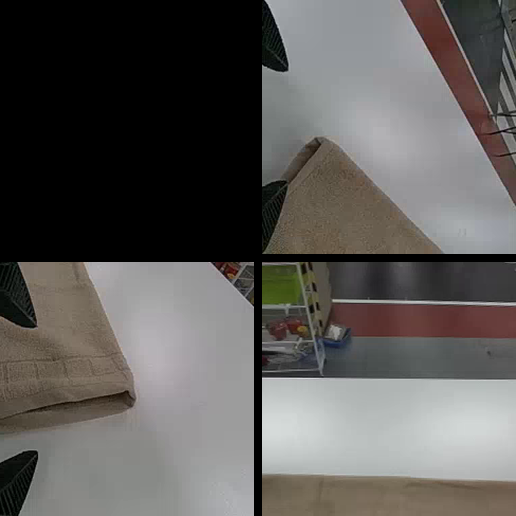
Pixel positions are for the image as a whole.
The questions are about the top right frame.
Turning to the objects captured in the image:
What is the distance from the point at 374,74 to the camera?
1.281 feet

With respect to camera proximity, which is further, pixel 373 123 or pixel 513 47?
pixel 513 47

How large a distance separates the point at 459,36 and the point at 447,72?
2.702ft

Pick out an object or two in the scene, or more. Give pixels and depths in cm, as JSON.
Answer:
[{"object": "towel", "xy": [349, 206], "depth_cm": 29.4}]

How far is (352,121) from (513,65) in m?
6.461

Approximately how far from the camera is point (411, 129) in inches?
17.84

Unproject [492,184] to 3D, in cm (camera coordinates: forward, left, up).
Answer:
(77.0, -33.9, -19.0)

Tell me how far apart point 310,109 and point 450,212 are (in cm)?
40.3

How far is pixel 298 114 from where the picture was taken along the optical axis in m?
0.270

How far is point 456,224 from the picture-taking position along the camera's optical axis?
538 millimetres

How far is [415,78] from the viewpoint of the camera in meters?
0.495

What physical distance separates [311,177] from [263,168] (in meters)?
0.052

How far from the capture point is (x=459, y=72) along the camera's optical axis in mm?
2950

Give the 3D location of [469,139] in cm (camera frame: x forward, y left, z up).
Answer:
(68.0, -23.5, -3.5)

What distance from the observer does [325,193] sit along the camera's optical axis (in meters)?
0.270

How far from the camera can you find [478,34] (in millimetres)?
3879

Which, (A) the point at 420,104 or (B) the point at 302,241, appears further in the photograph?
(A) the point at 420,104

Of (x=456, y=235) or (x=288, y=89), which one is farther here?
(x=456, y=235)
